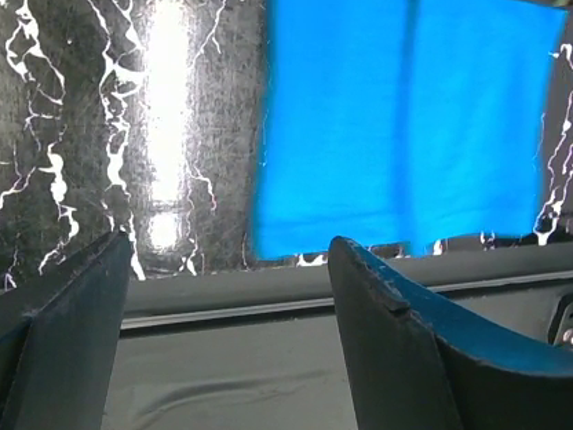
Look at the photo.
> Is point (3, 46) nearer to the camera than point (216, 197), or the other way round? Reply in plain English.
The nearer one is point (3, 46).
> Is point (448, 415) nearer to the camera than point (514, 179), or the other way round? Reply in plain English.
The nearer one is point (448, 415).
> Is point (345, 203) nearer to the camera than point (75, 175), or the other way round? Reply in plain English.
The nearer one is point (75, 175).
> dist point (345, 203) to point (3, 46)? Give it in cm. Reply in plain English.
My estimate is 23 cm.
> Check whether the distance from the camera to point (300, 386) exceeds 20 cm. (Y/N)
Y
